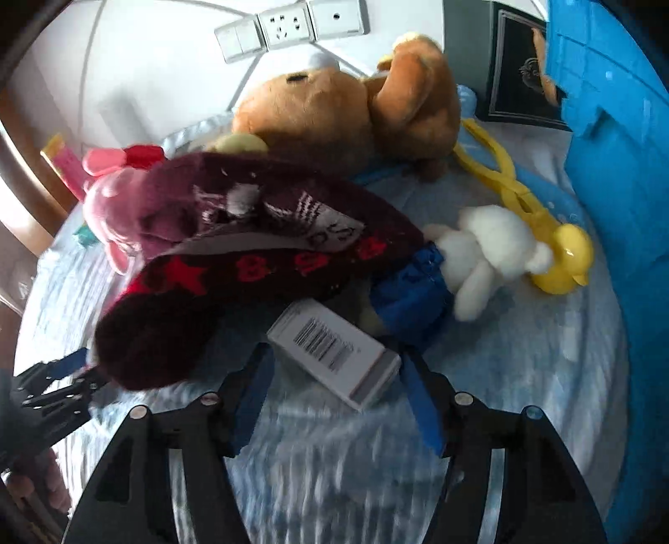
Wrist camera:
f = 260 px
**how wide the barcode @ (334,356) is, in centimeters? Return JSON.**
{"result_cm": 1.5}

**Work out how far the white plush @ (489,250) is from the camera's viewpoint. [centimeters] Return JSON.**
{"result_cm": 11.5}

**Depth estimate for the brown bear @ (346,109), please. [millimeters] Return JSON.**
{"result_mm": 126}

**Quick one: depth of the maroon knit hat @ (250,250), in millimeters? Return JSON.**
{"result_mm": 120}

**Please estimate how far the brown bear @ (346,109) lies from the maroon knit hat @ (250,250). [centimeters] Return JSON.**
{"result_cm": 9.9}

